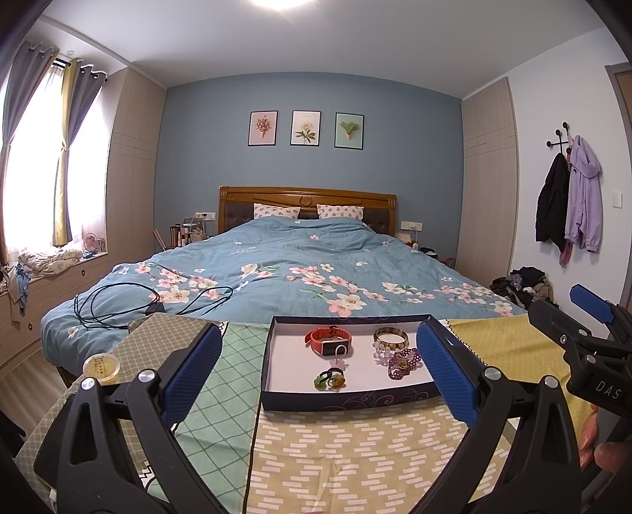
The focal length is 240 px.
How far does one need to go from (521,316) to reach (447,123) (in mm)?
2657

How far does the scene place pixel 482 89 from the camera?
5.590ft

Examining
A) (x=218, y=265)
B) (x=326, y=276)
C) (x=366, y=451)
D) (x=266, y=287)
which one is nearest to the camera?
(x=366, y=451)

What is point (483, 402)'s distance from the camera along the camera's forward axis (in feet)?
0.161

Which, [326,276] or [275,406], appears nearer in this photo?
[275,406]

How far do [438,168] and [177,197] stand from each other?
9.691 ft

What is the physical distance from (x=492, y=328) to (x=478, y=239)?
216.9 cm

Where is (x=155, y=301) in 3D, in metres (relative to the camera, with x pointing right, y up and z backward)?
(-0.498, -0.144, -0.611)

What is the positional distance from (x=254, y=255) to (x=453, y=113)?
9.111 ft

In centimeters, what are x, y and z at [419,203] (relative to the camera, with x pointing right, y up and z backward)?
(109.2, 55.5, -243.9)

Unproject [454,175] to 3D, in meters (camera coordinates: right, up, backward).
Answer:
(1.559, 0.904, -2.371)

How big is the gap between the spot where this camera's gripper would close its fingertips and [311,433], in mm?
164

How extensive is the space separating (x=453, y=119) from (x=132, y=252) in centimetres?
392.2

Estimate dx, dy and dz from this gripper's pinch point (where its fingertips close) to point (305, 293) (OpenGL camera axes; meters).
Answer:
(-0.038, -0.076, -0.566)

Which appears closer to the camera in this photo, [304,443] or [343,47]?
[304,443]

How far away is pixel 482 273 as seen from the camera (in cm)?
203.8

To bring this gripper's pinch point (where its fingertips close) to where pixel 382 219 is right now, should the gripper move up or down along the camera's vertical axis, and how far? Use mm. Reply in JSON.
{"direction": "up", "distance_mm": 387}

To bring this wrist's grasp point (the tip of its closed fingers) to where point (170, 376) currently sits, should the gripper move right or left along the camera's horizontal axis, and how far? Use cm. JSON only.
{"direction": "left", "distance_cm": 5.1}

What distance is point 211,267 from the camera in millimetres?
1063

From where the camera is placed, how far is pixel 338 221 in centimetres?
211.0

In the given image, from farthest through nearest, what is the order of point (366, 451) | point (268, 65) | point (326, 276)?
point (268, 65), point (326, 276), point (366, 451)

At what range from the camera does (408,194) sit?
241.9 cm

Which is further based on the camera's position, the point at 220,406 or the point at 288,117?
the point at 288,117

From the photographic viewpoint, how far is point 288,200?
7.620ft

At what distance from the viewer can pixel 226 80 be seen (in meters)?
2.123

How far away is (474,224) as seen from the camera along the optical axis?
2183 millimetres

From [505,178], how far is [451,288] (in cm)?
156.9
